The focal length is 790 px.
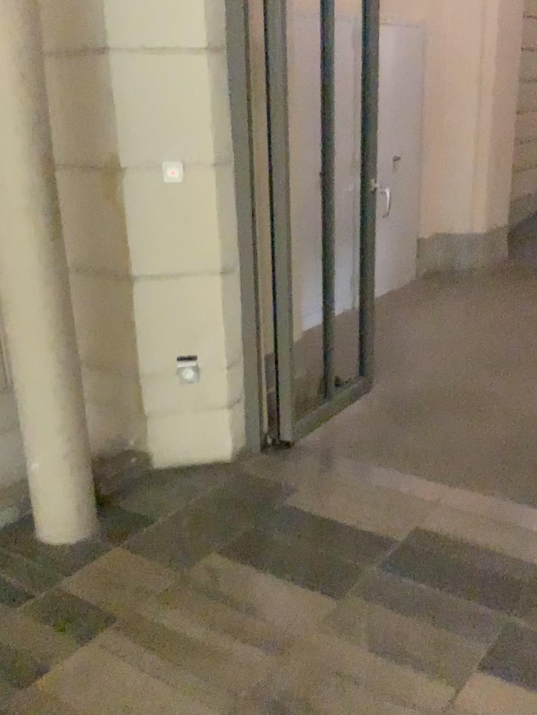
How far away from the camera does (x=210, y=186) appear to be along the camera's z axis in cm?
300

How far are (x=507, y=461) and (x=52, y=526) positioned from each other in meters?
1.84

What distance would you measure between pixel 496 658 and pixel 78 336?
2.02m

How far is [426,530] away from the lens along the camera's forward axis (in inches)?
109

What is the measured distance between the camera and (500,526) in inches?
109

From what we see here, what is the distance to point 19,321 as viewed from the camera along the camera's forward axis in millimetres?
2522

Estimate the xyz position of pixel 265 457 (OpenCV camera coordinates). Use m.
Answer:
(-0.01, 0.43, 3.39)

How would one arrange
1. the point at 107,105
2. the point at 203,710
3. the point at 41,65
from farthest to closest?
the point at 107,105, the point at 41,65, the point at 203,710

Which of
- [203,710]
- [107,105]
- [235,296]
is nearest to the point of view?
[203,710]

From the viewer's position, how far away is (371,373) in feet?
14.2

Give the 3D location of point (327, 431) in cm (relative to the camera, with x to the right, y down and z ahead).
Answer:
(27, 34, 363)

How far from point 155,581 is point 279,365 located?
1344mm

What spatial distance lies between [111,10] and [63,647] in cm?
208

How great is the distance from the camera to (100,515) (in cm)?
293

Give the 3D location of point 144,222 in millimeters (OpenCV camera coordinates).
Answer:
(-461, -500, 2959)

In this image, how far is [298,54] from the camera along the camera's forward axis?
445cm

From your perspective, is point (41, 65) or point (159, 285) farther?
point (159, 285)

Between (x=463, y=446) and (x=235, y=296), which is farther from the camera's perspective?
(x=463, y=446)

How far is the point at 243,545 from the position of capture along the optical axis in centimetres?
272

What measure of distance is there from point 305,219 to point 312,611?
216 cm

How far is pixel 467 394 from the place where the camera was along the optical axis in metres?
3.99

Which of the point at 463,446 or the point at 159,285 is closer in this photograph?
the point at 159,285

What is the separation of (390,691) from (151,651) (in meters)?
0.67
